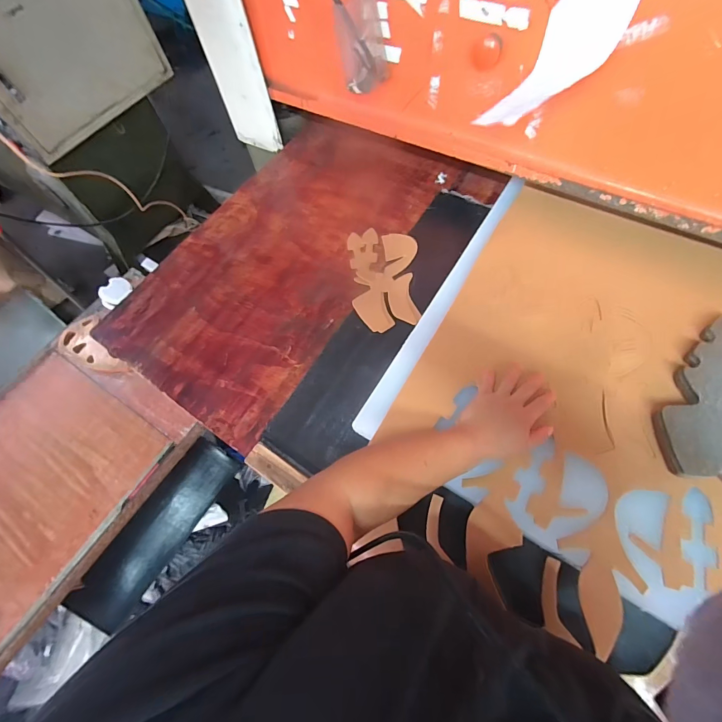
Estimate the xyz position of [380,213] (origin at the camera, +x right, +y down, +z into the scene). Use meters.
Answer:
(0.039, -0.294, 0.710)

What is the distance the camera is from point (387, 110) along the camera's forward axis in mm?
660

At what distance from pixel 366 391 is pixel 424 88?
0.511 m

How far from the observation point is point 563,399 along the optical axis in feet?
1.555

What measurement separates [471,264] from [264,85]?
1.975 ft

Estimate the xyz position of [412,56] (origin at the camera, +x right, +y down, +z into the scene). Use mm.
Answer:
(82, -483, 564)

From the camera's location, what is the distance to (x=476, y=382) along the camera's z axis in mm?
498

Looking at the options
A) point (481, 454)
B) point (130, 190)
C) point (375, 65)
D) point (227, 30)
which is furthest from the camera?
point (130, 190)

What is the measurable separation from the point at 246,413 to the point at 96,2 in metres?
1.428

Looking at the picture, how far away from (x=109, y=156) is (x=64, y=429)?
1139 millimetres

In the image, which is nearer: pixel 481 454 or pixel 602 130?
pixel 481 454

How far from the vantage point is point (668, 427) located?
1.396 ft

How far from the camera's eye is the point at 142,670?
150 mm

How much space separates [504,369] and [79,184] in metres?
1.749

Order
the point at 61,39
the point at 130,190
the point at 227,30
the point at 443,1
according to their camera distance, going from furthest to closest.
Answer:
1. the point at 130,190
2. the point at 61,39
3. the point at 227,30
4. the point at 443,1

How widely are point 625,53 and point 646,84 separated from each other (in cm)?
4.5

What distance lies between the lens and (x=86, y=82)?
1170mm

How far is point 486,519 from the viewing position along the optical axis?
0.414 metres

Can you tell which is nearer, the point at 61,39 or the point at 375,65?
the point at 375,65

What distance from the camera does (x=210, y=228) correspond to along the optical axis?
734 mm

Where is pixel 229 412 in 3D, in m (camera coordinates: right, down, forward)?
(-0.212, 0.082, 0.575)

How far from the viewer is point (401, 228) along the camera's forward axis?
2.253 ft

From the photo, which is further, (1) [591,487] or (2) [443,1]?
(2) [443,1]
